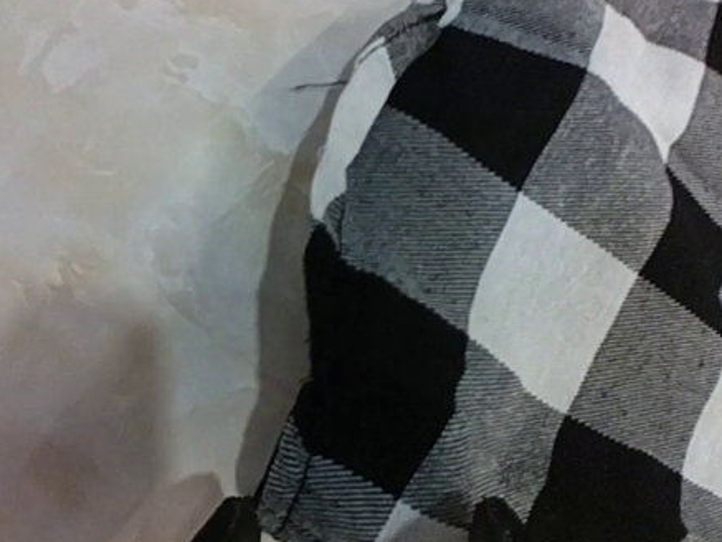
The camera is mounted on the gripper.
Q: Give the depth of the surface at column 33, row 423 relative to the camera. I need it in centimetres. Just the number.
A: 11.3
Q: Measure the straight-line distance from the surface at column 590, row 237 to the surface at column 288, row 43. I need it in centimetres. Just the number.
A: 9.2
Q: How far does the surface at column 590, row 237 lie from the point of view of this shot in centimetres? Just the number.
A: 12.8
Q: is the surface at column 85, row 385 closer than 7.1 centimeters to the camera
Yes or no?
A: No
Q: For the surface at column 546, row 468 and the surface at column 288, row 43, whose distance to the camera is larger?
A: surface at column 288, row 43
